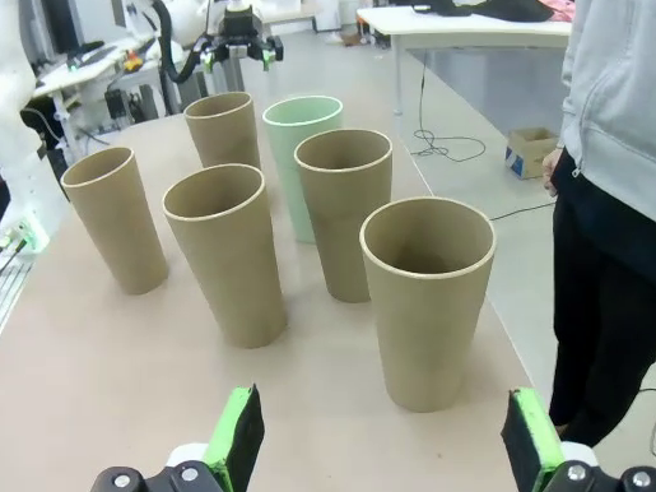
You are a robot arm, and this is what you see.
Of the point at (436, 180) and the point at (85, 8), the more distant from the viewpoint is the point at (85, 8).
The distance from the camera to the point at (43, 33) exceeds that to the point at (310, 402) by 4.6 meters.
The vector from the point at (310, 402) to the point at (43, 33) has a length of 6.8 meters.
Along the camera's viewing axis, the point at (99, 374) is 0.4 meters out.
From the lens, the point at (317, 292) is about 0.5 meters away.
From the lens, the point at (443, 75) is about 4.2 meters away.
